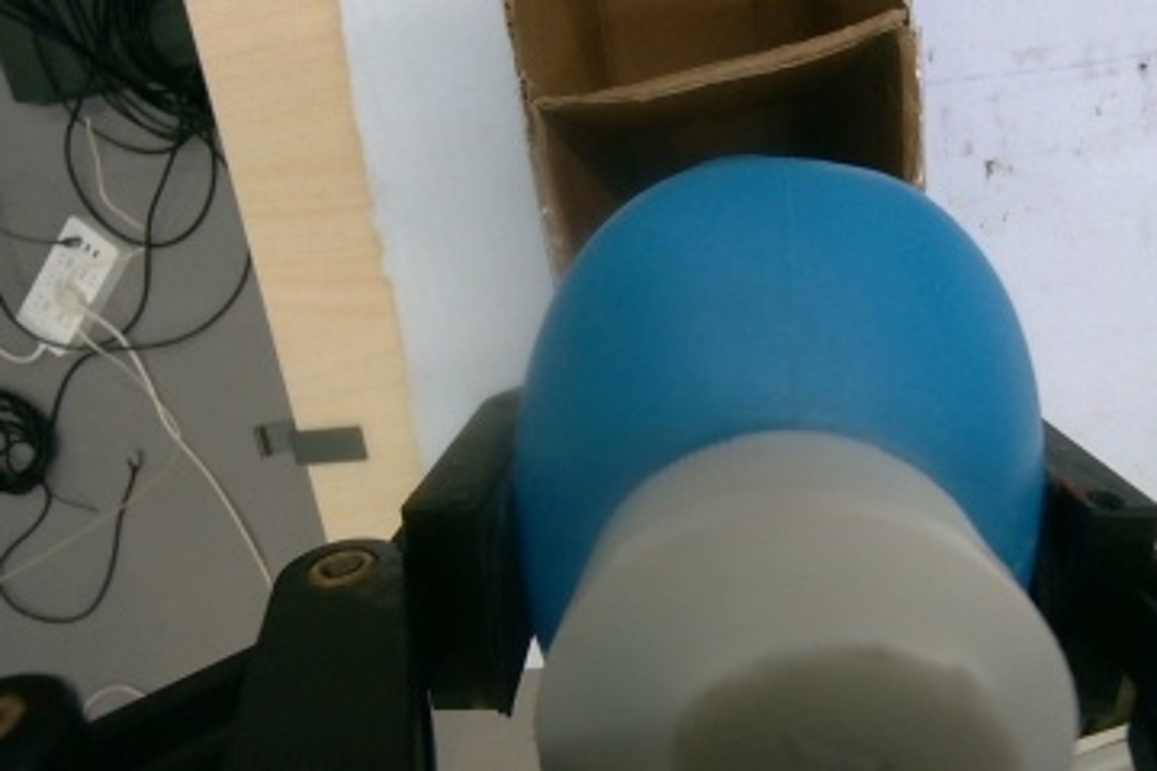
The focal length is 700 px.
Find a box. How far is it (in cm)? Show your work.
Pixel: (670, 85)
Opposite edges: (527, 137), (917, 71)
Apparent size = √((917 - 527)² + (137 - 71)²) = 396 px
Physical size ≈ 10.0 cm
Distance = focal length × physical size / apparent size = 700 × 10.0 / 396 = 17.7 cm
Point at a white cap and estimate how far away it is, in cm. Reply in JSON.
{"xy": [766, 669], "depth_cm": 4.9}
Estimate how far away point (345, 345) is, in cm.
39.7
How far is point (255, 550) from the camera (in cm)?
119.3
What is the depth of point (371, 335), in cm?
39.4
